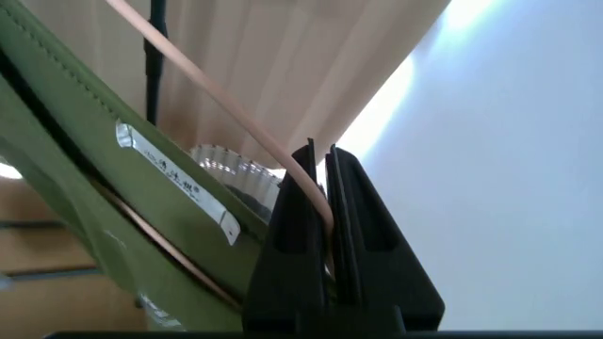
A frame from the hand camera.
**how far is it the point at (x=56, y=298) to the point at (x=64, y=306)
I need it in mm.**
I'd say 34 mm.

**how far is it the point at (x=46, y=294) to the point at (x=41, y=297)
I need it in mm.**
I'd say 11 mm.

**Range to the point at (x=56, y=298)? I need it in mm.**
About 860 mm from the camera.

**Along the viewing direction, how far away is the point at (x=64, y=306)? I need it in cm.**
Maybe 86.5 cm.

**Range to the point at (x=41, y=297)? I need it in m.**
Estimated at 0.844 m.

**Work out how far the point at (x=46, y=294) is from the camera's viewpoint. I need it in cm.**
The camera is 85.2 cm from the point at (x=46, y=294).

